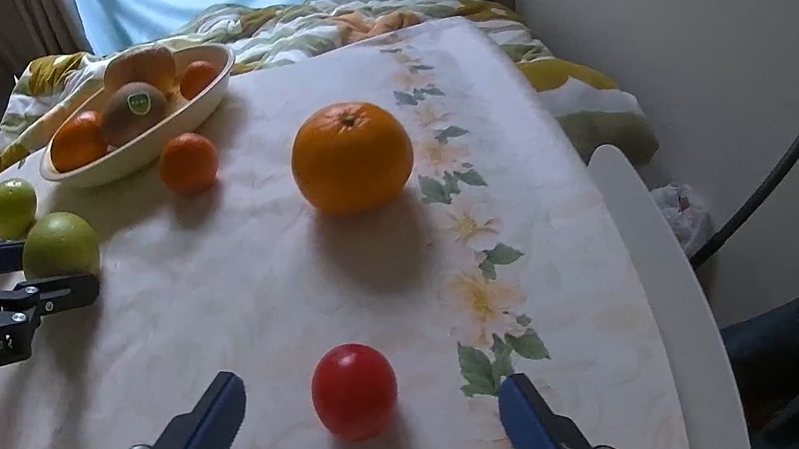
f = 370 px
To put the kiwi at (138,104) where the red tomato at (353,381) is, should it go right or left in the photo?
right
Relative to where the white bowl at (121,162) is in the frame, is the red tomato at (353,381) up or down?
down
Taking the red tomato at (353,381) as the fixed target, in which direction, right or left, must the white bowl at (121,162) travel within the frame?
right
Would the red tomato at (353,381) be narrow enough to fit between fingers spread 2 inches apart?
yes
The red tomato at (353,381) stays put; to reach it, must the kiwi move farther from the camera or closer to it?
closer
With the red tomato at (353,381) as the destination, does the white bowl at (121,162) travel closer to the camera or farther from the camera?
closer
